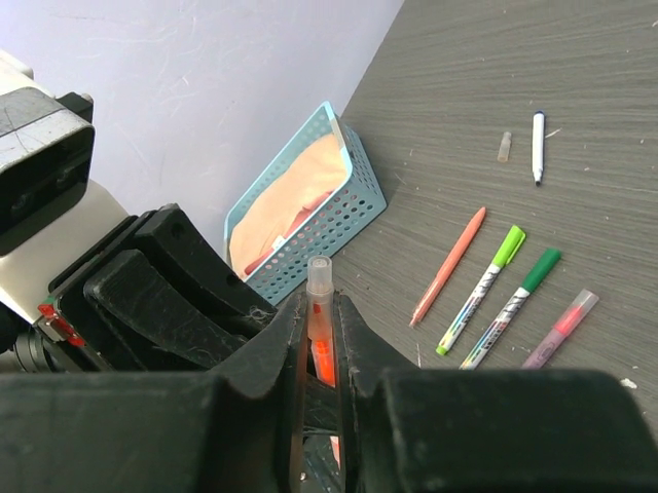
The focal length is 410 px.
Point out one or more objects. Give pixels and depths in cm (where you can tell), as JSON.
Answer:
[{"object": "white pen", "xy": [539, 148], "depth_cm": 39.2}, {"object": "small clear cap", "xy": [504, 146]}]

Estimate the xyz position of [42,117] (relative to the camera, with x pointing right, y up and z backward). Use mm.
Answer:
(-87, 42, -124)

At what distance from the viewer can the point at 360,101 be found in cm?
71.7

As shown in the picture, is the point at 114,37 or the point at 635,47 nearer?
the point at 635,47

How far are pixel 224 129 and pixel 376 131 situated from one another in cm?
28.0

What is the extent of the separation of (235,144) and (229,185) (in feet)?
0.254

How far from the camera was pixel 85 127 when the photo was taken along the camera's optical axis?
0.132 meters

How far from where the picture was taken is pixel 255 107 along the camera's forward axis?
0.741 m

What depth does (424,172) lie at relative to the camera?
0.515 metres

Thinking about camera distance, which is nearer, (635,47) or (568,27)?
(635,47)

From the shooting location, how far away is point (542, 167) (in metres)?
0.385

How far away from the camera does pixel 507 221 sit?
39.4 cm

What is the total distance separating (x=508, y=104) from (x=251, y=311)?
0.415m

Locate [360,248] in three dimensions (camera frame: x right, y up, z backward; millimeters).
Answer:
(50, 4, -554)

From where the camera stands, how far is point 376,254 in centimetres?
52.2

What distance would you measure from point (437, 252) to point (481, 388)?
0.430 meters

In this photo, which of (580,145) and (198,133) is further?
(198,133)

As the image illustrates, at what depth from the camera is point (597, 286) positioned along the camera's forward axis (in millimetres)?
311
